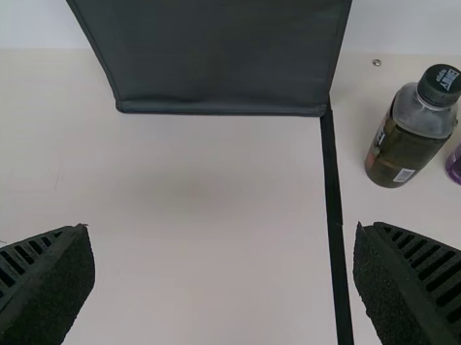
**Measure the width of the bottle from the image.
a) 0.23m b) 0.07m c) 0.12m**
b

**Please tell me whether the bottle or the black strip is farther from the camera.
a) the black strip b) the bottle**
a

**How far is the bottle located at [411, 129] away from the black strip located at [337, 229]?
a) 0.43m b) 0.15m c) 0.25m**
b

